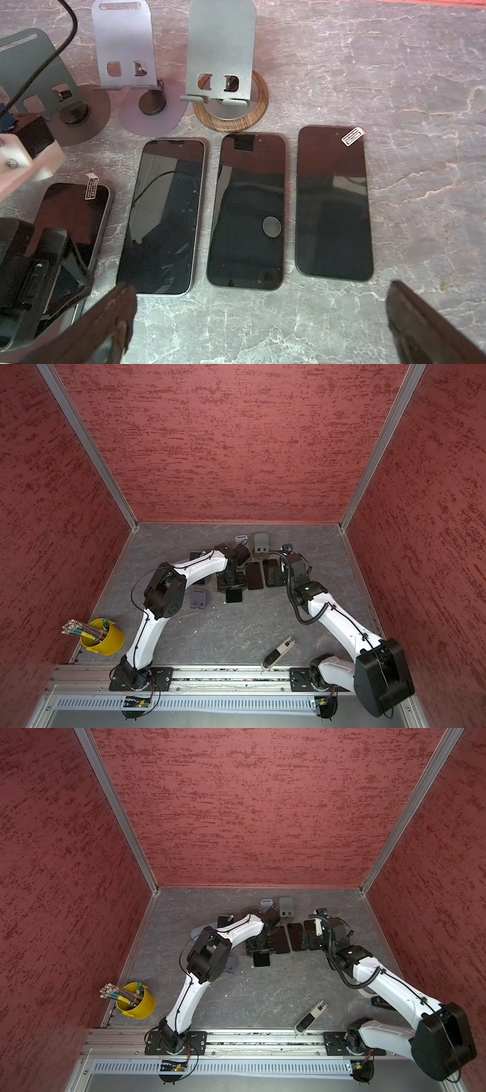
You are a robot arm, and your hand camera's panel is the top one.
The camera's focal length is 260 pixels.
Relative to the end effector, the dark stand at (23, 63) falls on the left.
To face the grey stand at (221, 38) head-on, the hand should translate 0.030 m left and 0.064 m up.
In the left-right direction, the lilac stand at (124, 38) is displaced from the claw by 0.126 m left.
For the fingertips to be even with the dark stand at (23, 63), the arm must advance 0.207 m.
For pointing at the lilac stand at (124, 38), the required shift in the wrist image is up.
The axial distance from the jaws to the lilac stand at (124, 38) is 0.215 m.
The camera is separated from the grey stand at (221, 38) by 0.257 m.
